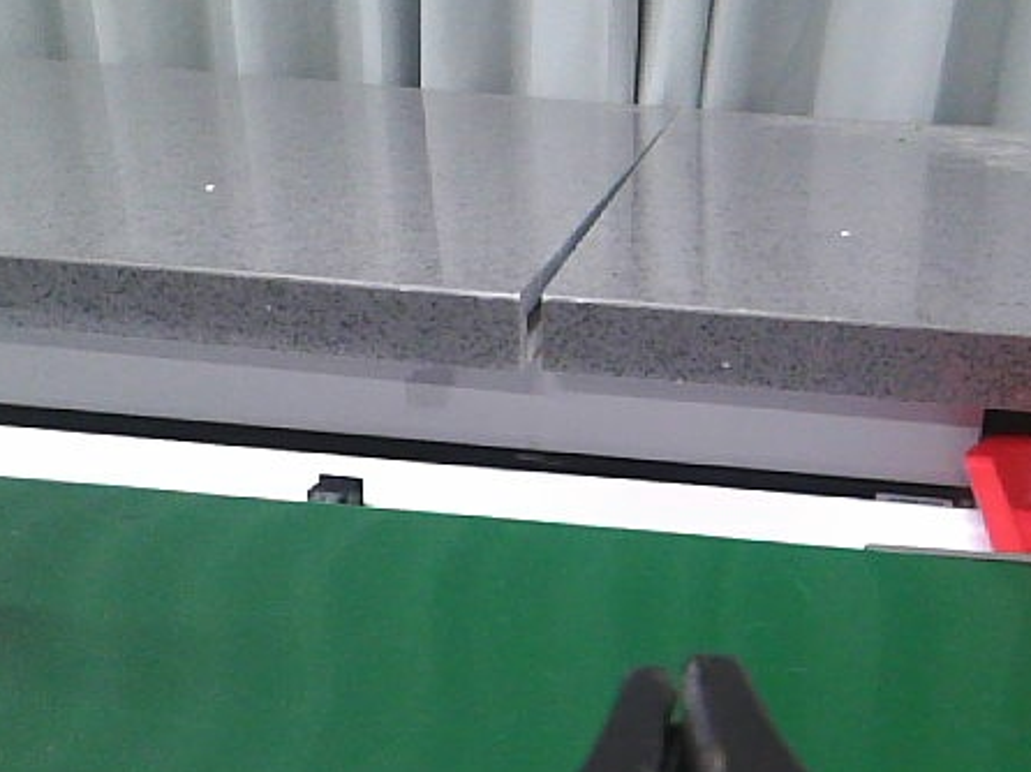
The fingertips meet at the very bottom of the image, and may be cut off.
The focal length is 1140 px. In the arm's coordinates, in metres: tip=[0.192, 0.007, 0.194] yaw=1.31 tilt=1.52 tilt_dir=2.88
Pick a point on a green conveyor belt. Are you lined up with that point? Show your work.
Green conveyor belt: pixel (396, 676)
Spot straight below the gripper: below the image
Error right in the image ~ -0.077 m
Error up in the image ~ 0.168 m
Image right, in the arm's axes = (cos(yaw), sin(yaw)) = (cos(1.31), sin(1.31)) = (0.258, 0.966)
Image up, in the arm's axes = (-sin(yaw), cos(yaw)) = (-0.966, 0.258)
Move = error right * image right + error up * image up = -0.077 * (0.258, 0.966) + 0.168 * (-0.966, 0.258) = (-0.182, -0.031) m
New position = tip + move = (0.192, 0.007) + (-0.182, -0.031) = (0.010, -0.024) m
Distance to move = sqrt((-0.182)**2 + (-0.031)**2) = 0.185 m
Lined up (within 0.02 m)? 0.185 >= 0.02, so no
